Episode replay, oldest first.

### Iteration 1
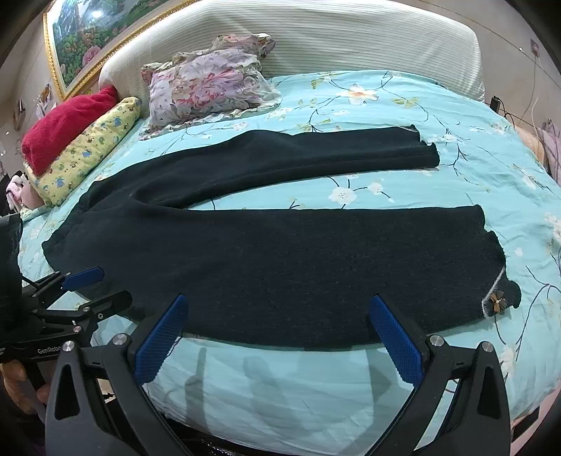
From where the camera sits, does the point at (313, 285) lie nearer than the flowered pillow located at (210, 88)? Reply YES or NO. YES
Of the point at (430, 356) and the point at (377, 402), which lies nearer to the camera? point at (430, 356)

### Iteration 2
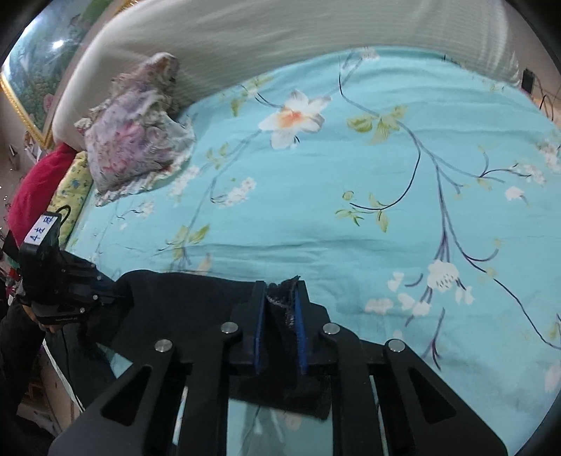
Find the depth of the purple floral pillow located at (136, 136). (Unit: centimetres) 32.3
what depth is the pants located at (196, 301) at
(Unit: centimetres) 17.0
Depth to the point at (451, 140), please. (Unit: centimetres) 15.3
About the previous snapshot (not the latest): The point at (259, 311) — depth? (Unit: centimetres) 13.7

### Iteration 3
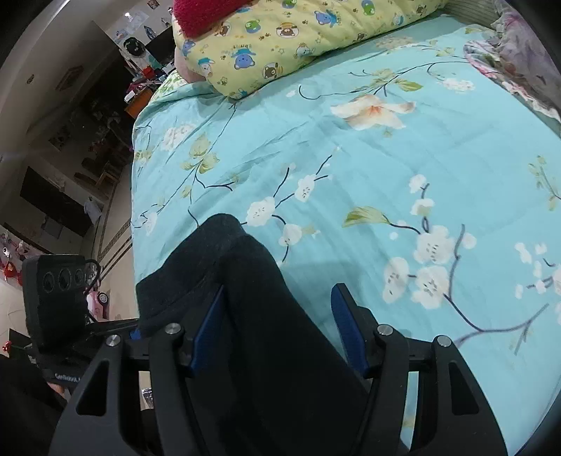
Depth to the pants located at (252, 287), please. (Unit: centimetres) 11.7
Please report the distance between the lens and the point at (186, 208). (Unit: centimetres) 22.3
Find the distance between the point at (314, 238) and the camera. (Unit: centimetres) 14.5
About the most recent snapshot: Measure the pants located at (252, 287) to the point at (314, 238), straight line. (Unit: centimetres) 5.4
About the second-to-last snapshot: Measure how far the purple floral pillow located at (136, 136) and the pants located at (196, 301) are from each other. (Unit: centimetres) 35.5
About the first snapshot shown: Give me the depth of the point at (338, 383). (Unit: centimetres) 9.9
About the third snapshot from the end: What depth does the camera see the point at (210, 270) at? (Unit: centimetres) 17.0
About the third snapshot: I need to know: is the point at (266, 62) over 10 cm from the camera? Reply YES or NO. YES
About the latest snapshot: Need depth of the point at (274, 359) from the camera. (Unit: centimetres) 11.5
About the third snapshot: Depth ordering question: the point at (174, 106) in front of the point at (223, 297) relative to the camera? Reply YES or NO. NO
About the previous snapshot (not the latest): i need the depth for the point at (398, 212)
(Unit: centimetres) 14.9
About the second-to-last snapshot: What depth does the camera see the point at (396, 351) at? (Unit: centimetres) 6.0
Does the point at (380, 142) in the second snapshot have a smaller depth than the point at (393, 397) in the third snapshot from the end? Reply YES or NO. NO
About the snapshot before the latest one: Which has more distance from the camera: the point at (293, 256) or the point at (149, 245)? point at (149, 245)
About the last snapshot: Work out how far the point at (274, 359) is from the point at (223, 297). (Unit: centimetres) 4.9
